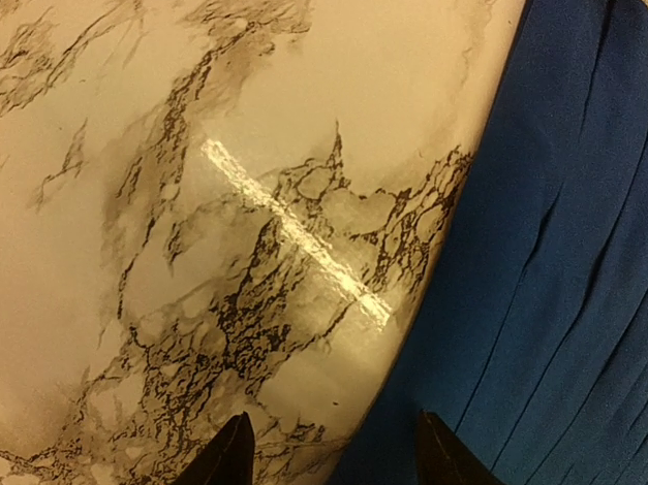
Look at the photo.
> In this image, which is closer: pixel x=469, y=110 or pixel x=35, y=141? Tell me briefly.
Pixel x=35, y=141, I think.
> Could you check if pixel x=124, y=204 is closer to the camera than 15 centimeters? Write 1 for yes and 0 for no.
1
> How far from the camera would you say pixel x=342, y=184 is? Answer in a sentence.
Pixel x=342, y=184 sits about 12 centimeters away.
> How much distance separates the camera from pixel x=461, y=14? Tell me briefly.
Around 13 centimeters.
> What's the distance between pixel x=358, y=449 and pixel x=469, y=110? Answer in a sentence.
I get 14 centimeters.
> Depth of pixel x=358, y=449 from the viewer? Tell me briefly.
12 centimeters from the camera.
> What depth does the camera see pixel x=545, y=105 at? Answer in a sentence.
The depth is 12 centimeters.
